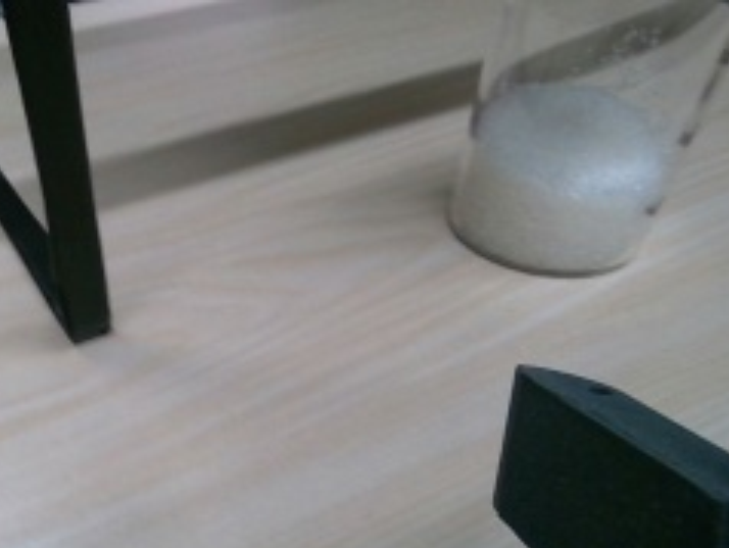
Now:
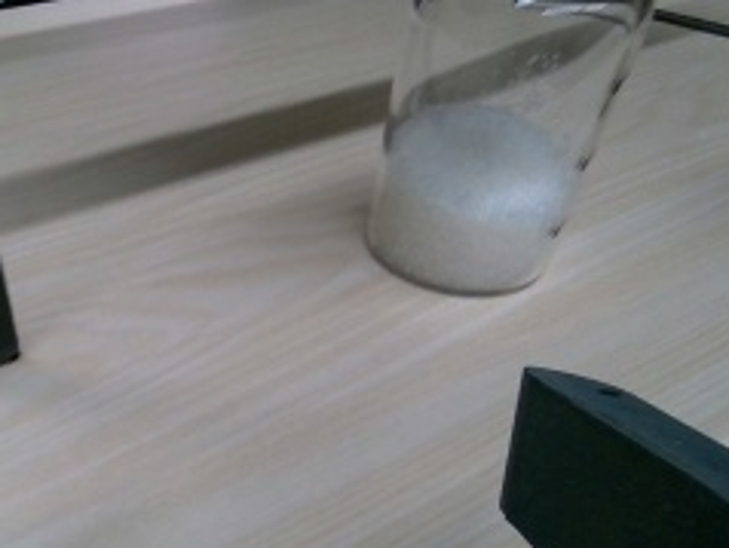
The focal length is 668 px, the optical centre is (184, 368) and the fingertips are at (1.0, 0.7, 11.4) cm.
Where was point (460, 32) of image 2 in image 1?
[558, 12]
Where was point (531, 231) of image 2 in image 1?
[627, 210]
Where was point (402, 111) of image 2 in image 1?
[490, 93]
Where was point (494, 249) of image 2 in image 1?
[587, 228]
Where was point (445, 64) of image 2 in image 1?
[539, 44]
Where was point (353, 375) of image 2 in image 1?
[440, 351]
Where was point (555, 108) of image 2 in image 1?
[653, 86]
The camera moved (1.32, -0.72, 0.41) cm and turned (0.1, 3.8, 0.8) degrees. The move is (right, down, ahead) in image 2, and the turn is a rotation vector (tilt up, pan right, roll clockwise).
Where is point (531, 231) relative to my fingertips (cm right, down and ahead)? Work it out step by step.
Same point in image 1: (627, 210)
Lens distortion: small
Without the rotation = (627, 210) rotated by (-0.1, -3.8, -0.8) degrees = (564, 212)
Shift in x = 564 - 531 = 33 px
Pixels from centre = 564 - 184 = 380 px
Depth = (focal length * move right - pixels from centre * move ahead) / shift = (668 * 1.32 - 380 * 0.41) / 33 = (881.76 - 155.8) / 33 = 725.96 / 33 = 22.0 cm
Right of the camera = (x - centre x) * depth / focal length = (531 - 184) * 22.0 / 668 = 11.4 cm
Down from the camera = (y - centre y) * depth / focal length = (231 - 368) * 22.0 / 668 = -4.5 cm
Offset = (right, down, depth) - fingertips = (11.4, -4.5, 22.0) - (1.0, 0.7, 11.4) = (10.4, -5.2, 10.6) cm
Is that point where the fingertips would close? no
